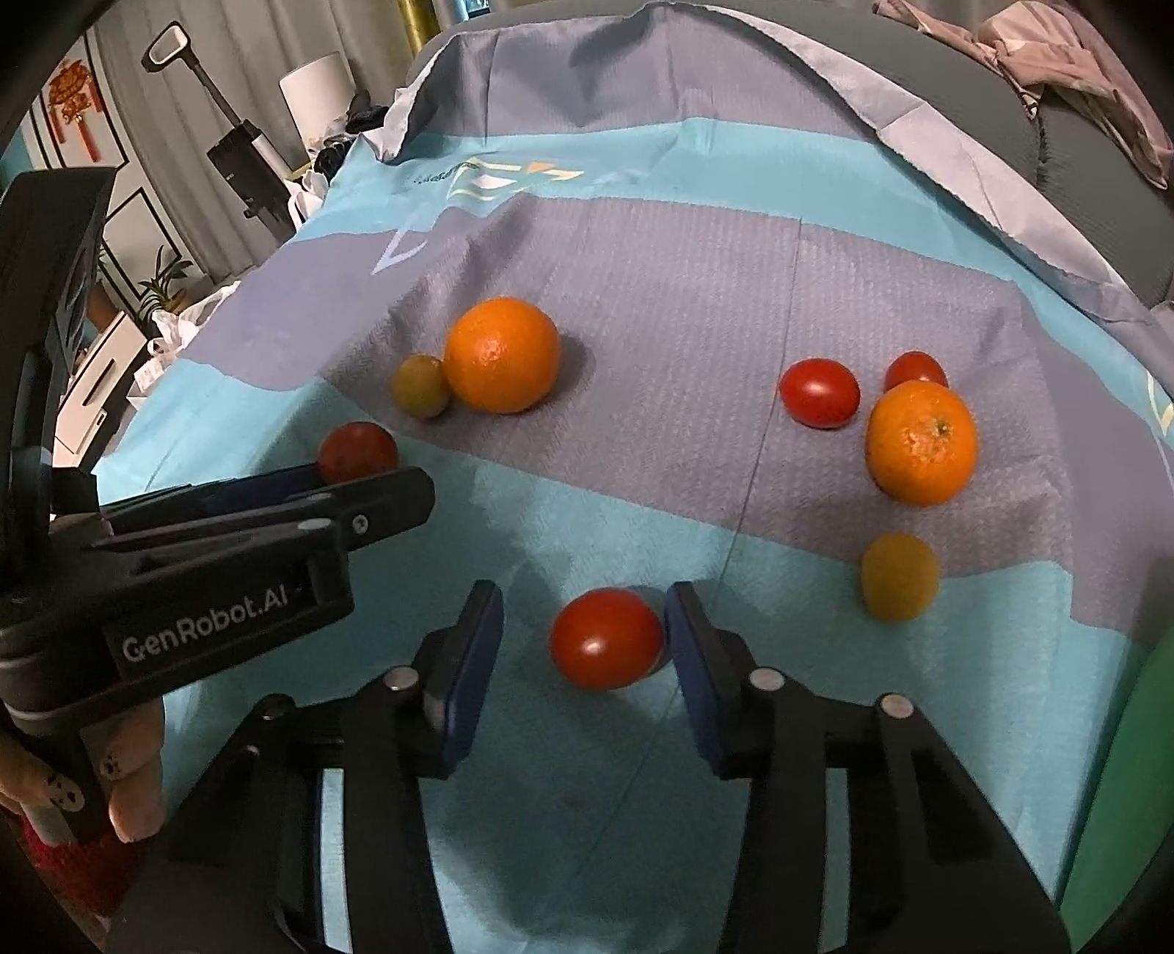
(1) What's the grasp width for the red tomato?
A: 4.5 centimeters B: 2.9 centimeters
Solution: B
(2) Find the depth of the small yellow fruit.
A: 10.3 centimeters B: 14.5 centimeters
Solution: A
